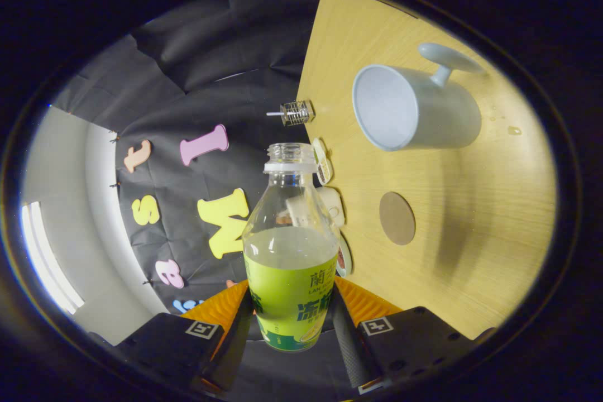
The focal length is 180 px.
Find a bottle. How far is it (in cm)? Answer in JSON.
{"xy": [290, 235], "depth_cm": 9.0}
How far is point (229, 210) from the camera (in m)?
0.80
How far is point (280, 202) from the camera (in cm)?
9.6
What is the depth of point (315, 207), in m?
0.10
